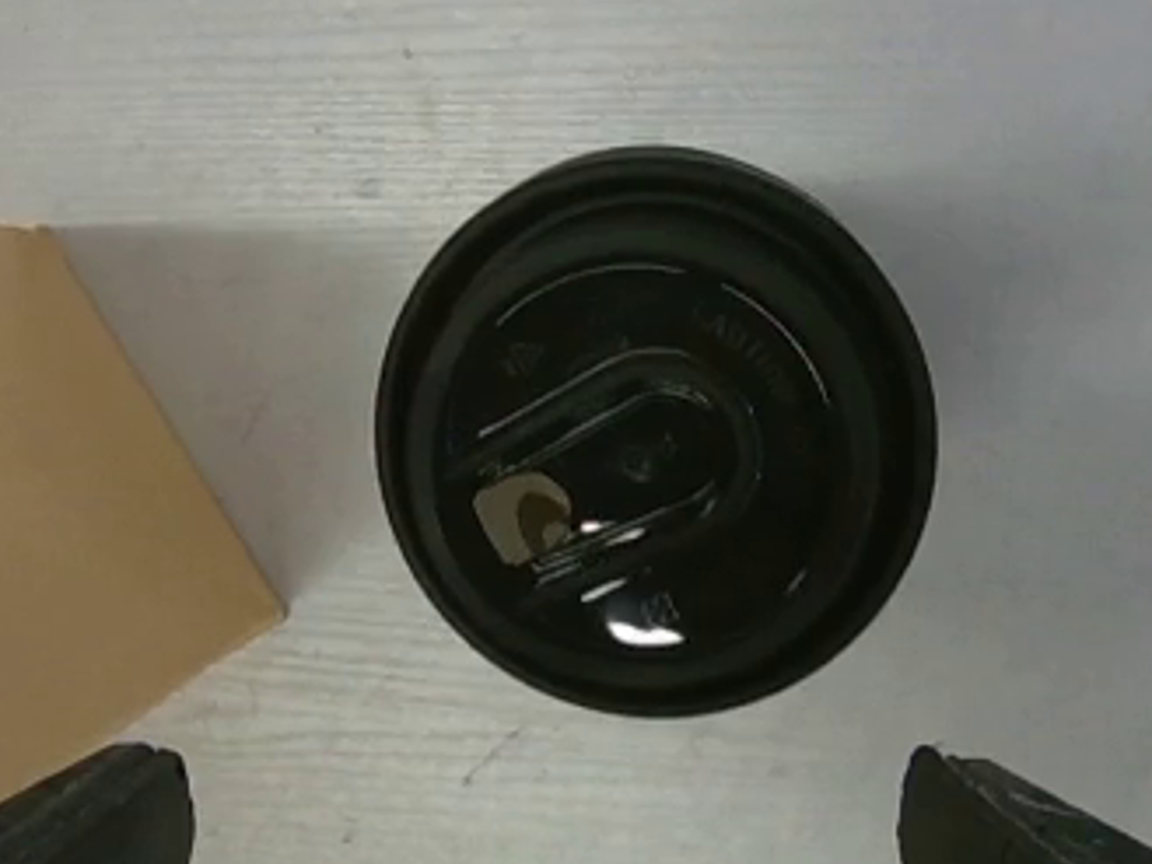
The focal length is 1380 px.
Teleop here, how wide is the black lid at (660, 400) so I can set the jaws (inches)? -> 3.4
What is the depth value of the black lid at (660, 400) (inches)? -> 8.1
